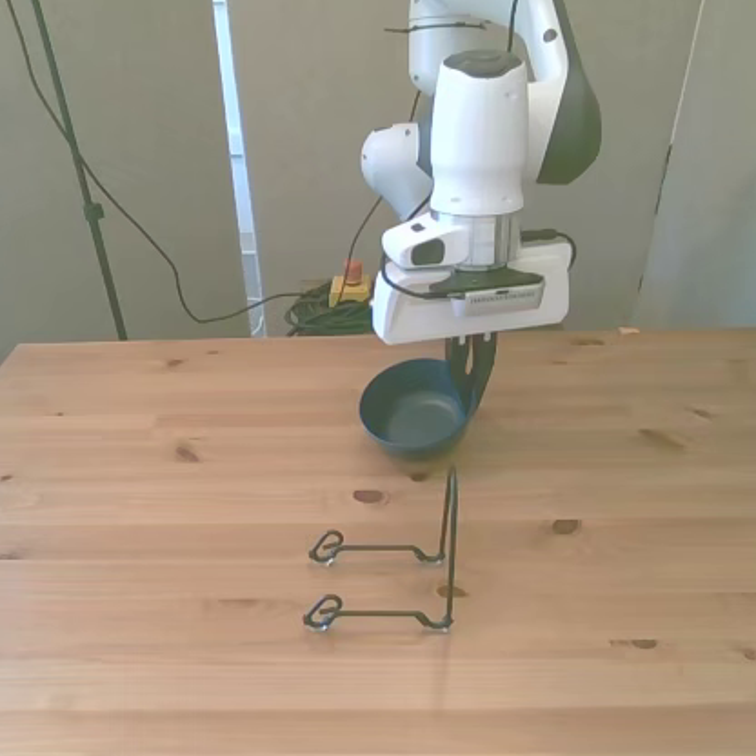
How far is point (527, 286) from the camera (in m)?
0.70
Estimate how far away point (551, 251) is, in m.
0.69
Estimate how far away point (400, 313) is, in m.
0.69
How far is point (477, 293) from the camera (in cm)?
69.6
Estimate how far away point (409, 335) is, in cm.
69.8
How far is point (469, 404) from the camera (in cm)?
75.6
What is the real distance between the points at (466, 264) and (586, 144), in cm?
16.9
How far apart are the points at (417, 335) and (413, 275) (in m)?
0.07
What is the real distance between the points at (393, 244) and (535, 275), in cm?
14.7
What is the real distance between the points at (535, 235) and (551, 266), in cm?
3.4
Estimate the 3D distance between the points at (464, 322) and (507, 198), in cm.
12.7
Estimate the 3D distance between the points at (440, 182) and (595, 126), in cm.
16.7
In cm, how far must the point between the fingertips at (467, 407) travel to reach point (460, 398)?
2.3
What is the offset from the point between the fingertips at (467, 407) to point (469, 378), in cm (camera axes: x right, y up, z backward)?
-0.3, 3.1, 2.9
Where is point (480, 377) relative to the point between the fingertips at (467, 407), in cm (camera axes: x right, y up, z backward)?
0.8, 3.3, 2.7
